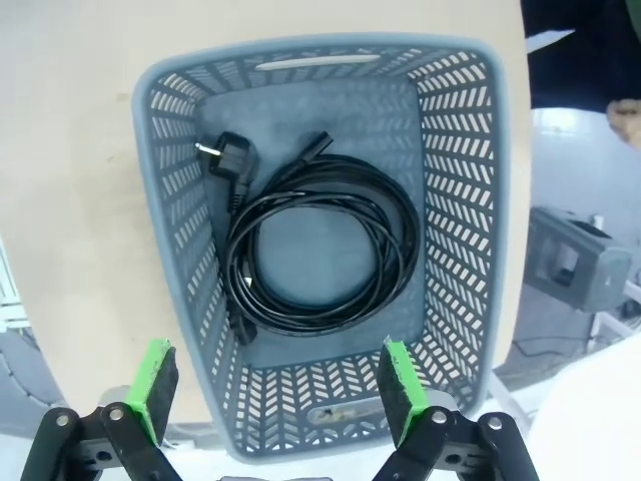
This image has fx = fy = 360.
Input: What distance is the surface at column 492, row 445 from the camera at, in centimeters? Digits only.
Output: 8.0
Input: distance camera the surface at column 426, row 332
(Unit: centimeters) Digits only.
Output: 38.5
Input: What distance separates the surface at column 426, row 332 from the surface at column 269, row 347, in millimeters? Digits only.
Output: 170
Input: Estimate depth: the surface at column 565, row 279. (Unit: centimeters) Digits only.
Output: 145.6
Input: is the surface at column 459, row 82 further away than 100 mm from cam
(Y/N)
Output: Y
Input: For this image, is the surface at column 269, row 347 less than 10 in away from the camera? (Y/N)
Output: N
